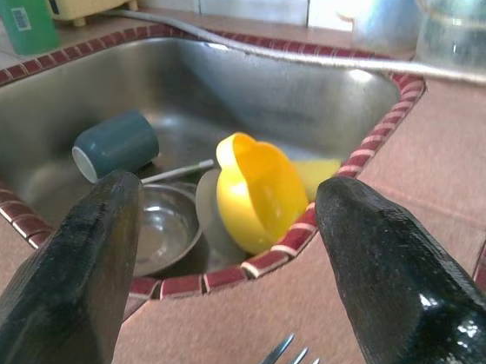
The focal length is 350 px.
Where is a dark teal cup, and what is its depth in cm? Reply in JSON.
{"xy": [123, 143], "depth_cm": 45.1}
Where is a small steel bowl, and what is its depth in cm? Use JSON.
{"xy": [169, 228], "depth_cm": 38.8}
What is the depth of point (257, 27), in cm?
46.7
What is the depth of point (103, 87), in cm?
50.7
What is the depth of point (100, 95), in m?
0.506
